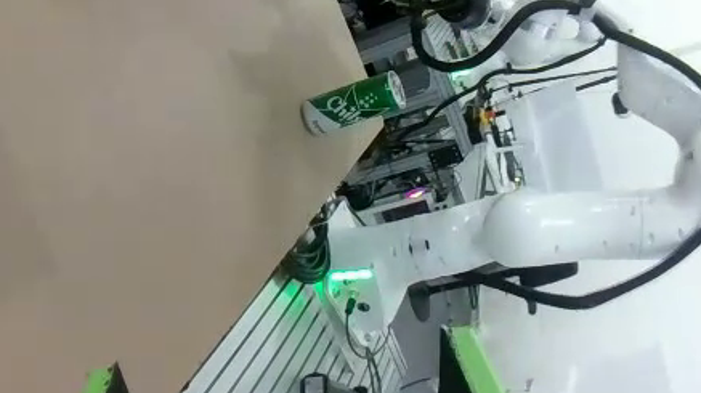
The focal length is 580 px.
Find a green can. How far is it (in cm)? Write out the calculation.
Pixel: (361, 100)
Endpoints: (303, 120), (401, 88)
Apparent size = sqrt((401 - 303)**2 + (120 - 88)**2) = 103 px
Actual size ~ 14.0 cm
Distance from the camera = focal length * actual size / apparent size = 580 * 14.0 / 103 = 78.8 cm
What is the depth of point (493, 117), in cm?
260.2
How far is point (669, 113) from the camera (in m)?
0.711
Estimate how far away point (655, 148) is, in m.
2.900
